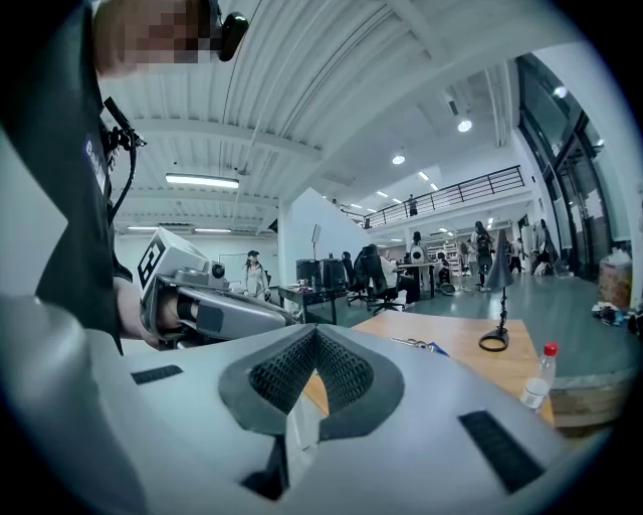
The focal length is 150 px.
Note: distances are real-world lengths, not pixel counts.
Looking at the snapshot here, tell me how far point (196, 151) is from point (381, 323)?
3.081 m

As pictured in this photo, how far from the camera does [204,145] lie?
155.4 cm

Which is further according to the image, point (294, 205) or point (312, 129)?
point (294, 205)

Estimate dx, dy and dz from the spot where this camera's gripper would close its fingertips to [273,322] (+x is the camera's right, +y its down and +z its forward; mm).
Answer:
(-32, 4, 13)

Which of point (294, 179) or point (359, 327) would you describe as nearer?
point (359, 327)

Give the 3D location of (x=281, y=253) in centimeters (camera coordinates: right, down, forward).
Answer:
(-86.8, -2.5, 339.9)

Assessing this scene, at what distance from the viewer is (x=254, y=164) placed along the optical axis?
2.213m

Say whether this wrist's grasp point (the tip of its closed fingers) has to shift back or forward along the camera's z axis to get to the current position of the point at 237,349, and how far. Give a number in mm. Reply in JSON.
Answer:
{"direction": "back", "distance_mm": 45}

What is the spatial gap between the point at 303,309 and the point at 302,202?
2648 millimetres

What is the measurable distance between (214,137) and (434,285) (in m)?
4.659

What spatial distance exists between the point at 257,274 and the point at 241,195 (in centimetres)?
182.2

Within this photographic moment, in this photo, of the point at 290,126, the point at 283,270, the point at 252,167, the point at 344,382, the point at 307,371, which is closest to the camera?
the point at 344,382

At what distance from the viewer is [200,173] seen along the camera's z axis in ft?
6.886

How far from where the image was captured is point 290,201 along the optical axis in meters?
3.361

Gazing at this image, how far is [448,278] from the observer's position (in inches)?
111.13

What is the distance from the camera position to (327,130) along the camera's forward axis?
1.676 m

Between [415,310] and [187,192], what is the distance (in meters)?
5.039

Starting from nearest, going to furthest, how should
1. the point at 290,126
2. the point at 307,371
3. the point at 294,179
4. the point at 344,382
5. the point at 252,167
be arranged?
the point at 344,382 → the point at 307,371 → the point at 290,126 → the point at 252,167 → the point at 294,179

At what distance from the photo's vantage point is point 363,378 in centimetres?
6.0

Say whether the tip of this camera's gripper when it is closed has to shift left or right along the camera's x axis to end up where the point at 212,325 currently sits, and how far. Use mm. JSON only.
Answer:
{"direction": "left", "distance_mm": 86}

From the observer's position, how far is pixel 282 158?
2.173m

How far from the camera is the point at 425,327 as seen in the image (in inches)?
30.49

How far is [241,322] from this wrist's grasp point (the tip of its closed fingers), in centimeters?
5.8

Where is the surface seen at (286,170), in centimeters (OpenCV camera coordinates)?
(-59.7, -152.2, 250.5)

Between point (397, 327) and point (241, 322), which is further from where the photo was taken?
point (397, 327)

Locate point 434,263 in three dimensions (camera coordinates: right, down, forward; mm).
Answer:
(2443, 170, 2802)

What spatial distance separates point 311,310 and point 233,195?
3.003m
